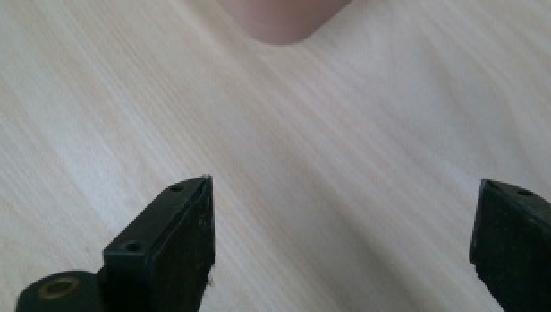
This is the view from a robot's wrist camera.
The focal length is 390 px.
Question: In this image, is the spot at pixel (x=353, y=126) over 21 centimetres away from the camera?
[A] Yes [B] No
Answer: B

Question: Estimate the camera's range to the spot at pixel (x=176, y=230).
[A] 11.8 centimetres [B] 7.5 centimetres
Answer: B

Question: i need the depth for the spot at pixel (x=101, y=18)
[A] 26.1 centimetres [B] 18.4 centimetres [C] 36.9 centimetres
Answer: B

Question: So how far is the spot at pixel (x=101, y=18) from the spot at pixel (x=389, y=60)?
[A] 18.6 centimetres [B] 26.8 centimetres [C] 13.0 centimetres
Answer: C

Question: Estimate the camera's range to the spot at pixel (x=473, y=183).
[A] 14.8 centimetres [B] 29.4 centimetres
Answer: A

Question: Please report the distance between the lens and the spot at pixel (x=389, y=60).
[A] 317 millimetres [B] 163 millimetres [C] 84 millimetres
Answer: B

